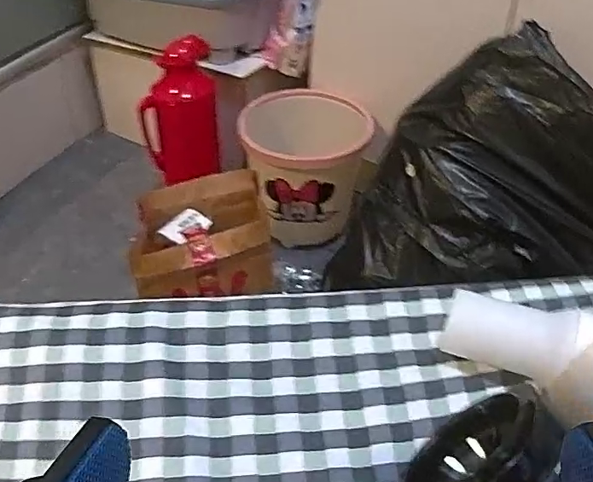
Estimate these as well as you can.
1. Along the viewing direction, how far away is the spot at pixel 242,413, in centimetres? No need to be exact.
Approx. 22 cm.
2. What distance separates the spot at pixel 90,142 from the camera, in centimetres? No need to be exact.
Approx. 128 cm.
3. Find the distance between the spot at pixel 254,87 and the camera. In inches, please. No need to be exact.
Approx. 39 in.
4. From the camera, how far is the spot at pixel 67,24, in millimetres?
Approx. 1096 mm.
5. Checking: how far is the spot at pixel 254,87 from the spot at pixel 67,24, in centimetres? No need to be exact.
Approx. 53 cm.
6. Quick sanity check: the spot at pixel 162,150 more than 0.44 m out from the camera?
Yes.
